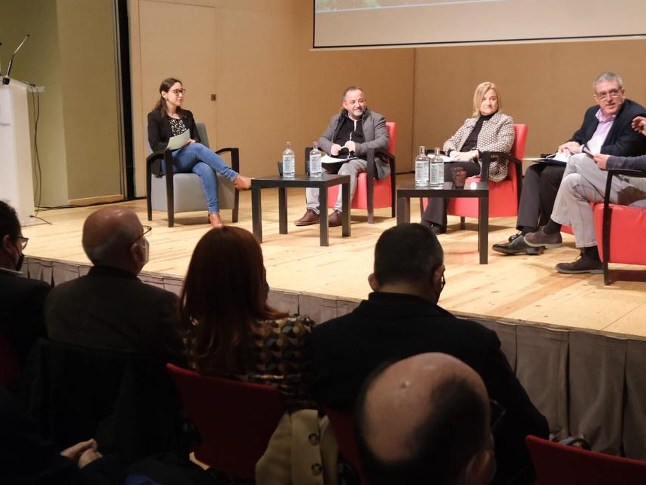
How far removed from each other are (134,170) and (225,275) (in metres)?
6.50

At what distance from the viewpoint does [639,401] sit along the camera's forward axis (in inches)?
117

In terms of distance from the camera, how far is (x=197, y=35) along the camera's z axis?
886cm

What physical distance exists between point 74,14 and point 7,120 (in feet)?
5.60

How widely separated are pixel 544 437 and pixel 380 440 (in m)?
1.01

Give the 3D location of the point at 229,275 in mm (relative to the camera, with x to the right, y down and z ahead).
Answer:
(-236, 83, 2167)

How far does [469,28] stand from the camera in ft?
22.6

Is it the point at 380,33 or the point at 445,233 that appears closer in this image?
the point at 445,233

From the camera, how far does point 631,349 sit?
3.02 meters

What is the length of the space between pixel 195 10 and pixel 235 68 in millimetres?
824

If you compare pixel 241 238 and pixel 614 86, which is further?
pixel 614 86

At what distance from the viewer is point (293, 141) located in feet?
33.7

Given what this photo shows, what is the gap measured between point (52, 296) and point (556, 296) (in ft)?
7.58

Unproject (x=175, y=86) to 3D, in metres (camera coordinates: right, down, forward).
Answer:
(-1.12, -1.19, 6.53)

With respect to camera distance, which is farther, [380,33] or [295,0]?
[295,0]

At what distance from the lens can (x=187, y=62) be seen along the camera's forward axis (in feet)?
28.8

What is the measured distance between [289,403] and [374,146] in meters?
4.77

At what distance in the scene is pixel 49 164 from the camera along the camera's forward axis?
7878mm

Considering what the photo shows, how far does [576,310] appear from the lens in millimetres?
3526

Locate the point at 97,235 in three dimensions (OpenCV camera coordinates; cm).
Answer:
(-67, -2, 256)

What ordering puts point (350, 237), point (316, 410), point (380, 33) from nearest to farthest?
point (316, 410), point (350, 237), point (380, 33)

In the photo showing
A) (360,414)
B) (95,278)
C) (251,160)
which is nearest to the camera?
(360,414)

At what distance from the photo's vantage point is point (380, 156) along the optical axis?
680 cm
